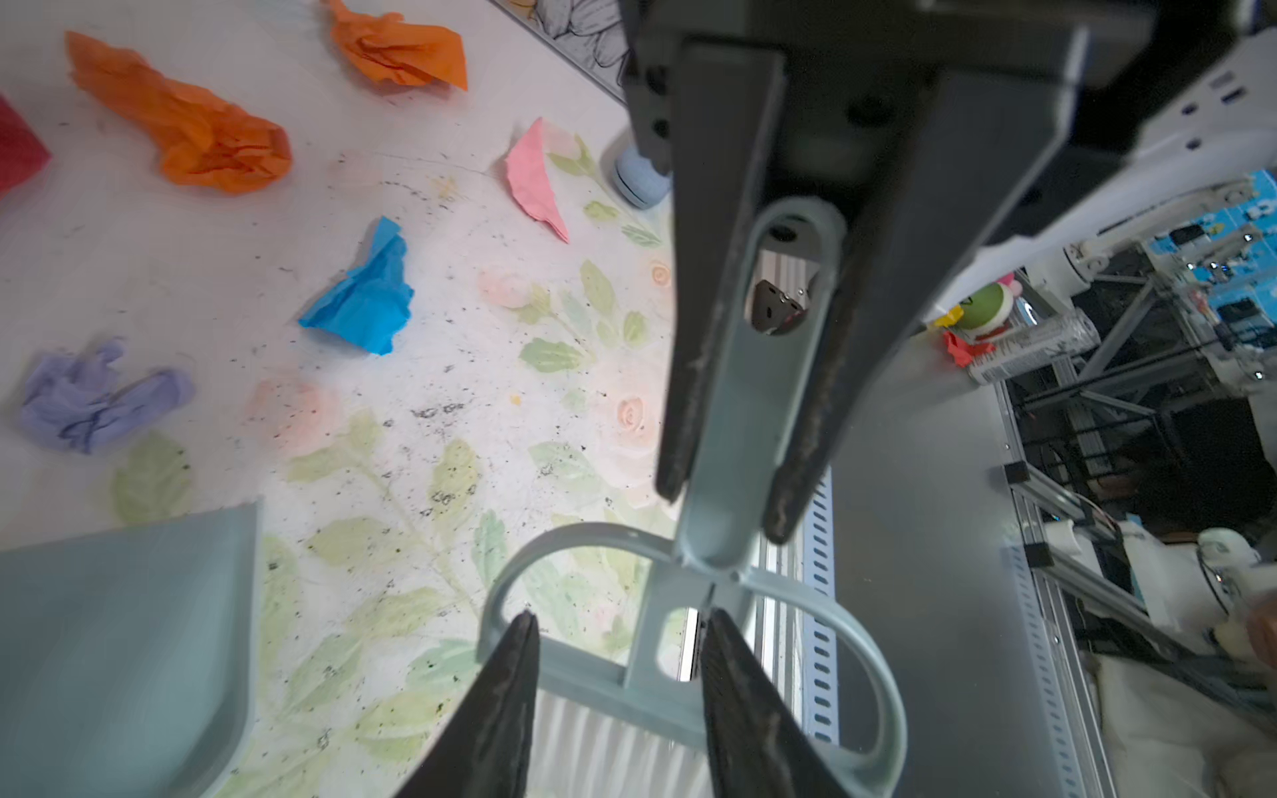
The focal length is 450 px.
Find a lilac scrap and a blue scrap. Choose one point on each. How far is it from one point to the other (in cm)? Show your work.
Lilac scrap: pixel (95, 422), depth ≈ 19.8 cm
Blue scrap: pixel (361, 311), depth ≈ 27.1 cm
Difference in the image plane ≈ 9.5 cm
Depth difference = 27.1 − 19.8 = 7.3 cm
Total distance = √(difference in the image plane² + depth difference²) = √(9.5² + 7.3²) = 12.0 cm
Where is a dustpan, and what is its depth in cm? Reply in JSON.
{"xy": [702, 574], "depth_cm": 10.1}
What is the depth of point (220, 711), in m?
0.196
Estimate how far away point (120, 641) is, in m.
0.189
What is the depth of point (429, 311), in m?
0.313
